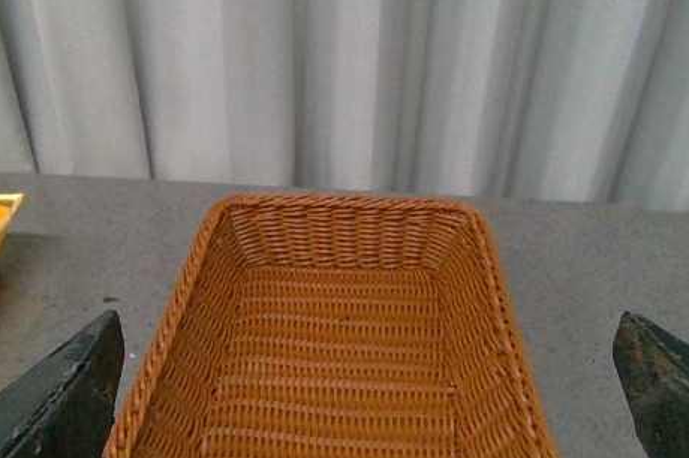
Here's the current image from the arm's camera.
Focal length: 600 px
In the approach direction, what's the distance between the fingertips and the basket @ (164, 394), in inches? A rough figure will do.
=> About 7 inches along the axis.
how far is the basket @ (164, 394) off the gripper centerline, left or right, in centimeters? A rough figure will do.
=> 10 centimeters to the left, more or less.
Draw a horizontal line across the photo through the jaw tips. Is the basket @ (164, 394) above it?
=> No.
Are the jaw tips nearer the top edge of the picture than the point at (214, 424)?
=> Yes.
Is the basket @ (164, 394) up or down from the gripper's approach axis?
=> Move the gripper down.
